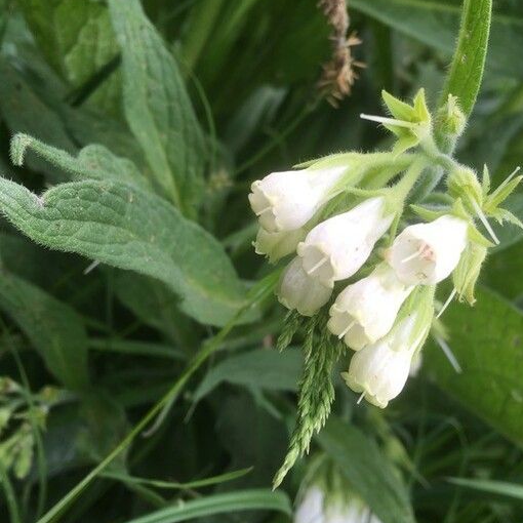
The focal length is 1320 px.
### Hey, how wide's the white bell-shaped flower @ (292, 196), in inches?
I'd put it at 0.3 inches.

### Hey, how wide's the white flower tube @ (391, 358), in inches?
I'd put it at 0.3 inches.

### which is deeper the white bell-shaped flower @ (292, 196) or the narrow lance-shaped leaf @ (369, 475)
The narrow lance-shaped leaf is farther.

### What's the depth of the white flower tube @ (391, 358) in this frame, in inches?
7.5 inches or so.

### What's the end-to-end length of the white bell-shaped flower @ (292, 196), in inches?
0.6 inches, roughly.

